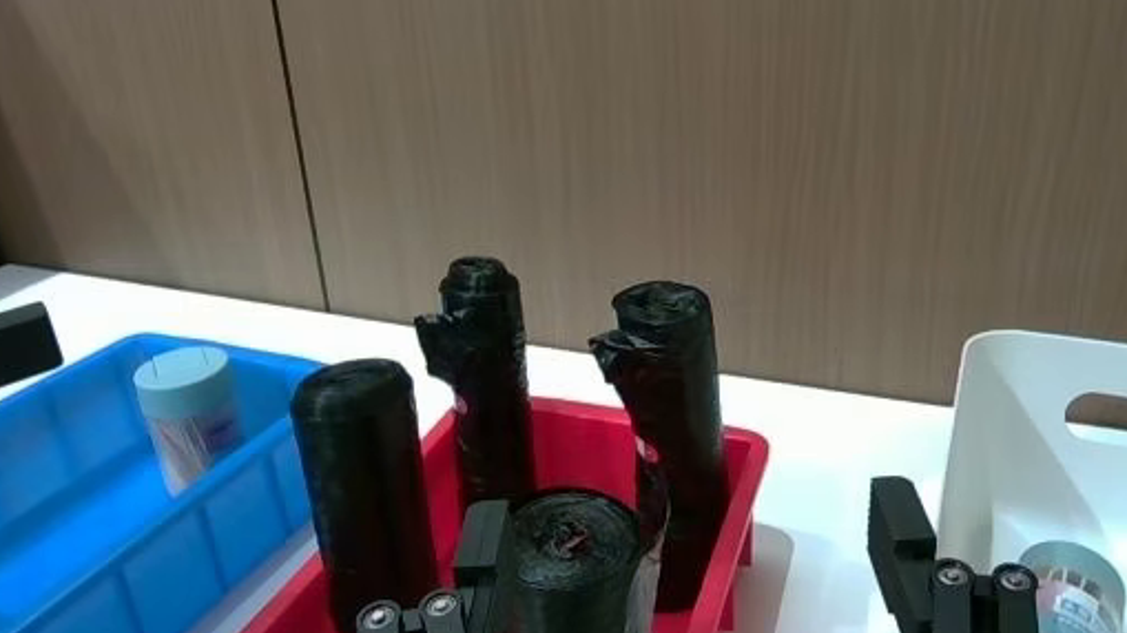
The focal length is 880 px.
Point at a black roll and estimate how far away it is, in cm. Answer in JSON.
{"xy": [353, 412], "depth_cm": 31.9}
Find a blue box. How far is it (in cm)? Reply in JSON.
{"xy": [91, 567], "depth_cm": 36.8}
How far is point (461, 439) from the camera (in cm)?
45.5
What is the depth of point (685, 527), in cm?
42.0
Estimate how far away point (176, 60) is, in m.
0.715
